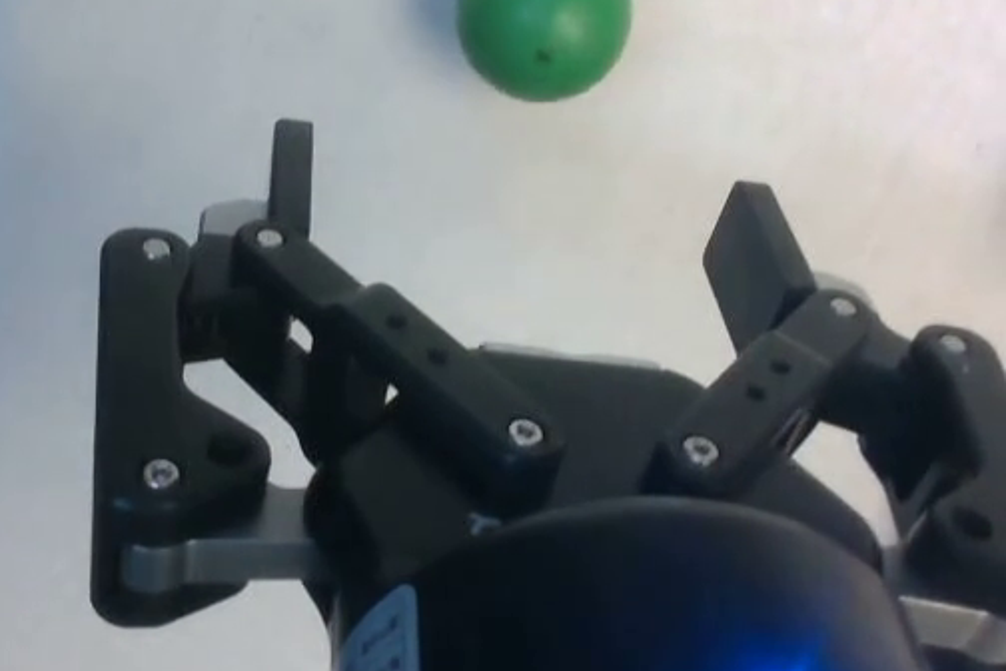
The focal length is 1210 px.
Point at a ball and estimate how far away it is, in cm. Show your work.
Position in the image: (541, 10)
Opposite edges: (458, 11), (631, 11)
Apparent size = 631 - 458 = 173 px
True size ≈ 4.3 cm
Distance from the camera = focal length × true size / apparent size = 1210 × 4.3 / 173 = 30.1 cm
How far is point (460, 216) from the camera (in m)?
0.373
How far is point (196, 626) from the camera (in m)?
0.490
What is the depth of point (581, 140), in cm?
35.7
